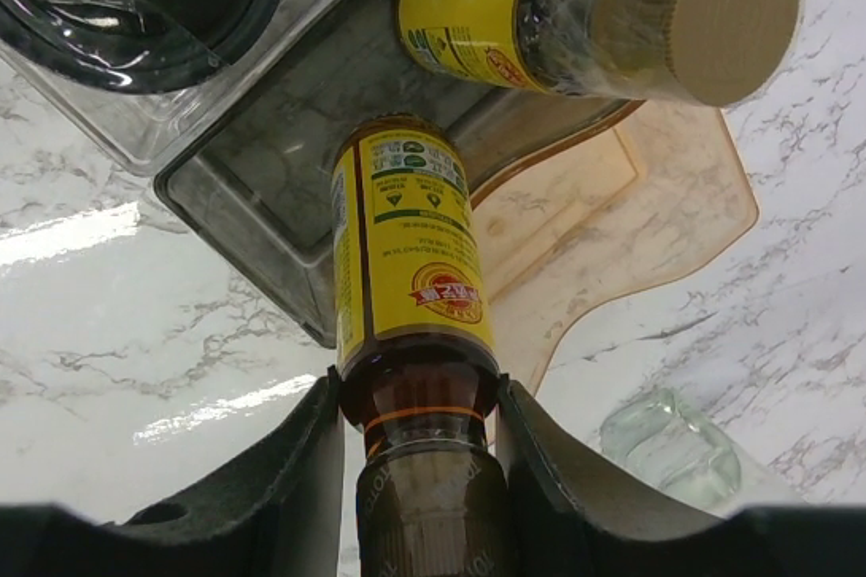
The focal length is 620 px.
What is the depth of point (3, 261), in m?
0.23
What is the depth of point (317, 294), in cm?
23.8
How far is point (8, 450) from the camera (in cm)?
26.0
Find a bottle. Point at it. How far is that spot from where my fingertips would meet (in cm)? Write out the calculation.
Where the fingertips would meet: pixel (421, 393), depth ≈ 14.9 cm
Bottle: pixel (437, 542), depth ≈ 10.3 cm
Forward = object depth - fingertip depth = 10.3 - 14.9 = -4.6 cm
Right of the fingertips ≈ 0.3 cm
Down from the fingertips ≈ 1.8 cm
Distance = sqrt(forward^2 + right^2 + down^2) = sqrt((-4.6)^2 + 0.3^2 + 1.8^2) = 4.9 cm
